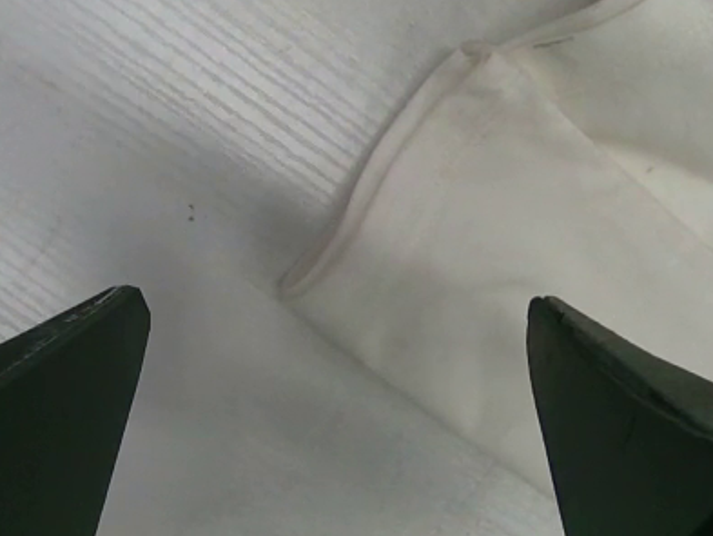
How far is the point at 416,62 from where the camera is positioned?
19.8 cm

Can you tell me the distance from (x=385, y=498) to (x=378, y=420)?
24 mm

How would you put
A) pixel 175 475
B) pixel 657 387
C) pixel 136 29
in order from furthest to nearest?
pixel 175 475 > pixel 136 29 > pixel 657 387

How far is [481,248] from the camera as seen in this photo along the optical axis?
21.0cm

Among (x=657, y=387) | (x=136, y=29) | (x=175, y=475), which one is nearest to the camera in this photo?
(x=657, y=387)

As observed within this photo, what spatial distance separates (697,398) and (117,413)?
100mm

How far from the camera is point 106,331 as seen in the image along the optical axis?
12.9 centimetres

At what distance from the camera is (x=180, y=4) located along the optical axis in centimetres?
18.2

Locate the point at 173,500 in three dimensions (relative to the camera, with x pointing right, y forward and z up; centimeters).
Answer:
(-5.1, 20.2, -6.5)

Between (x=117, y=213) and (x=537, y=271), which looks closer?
(x=117, y=213)

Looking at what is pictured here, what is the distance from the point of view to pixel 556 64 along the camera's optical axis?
0.672ft

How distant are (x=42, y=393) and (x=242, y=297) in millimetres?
94

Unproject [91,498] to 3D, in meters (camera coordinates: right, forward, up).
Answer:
(-0.046, 0.125, -0.040)

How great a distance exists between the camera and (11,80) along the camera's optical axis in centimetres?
17.6

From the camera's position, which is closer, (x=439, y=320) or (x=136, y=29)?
(x=136, y=29)

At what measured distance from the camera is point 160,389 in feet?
0.645

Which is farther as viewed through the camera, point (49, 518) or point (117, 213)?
point (117, 213)

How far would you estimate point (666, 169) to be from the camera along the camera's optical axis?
22.1cm

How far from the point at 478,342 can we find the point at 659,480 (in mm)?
128

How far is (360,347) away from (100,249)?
7.6 centimetres

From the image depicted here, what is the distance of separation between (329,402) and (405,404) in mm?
23

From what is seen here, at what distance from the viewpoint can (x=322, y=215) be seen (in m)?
0.199

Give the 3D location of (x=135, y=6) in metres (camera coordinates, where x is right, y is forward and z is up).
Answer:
(-0.057, 0.180, 0.067)
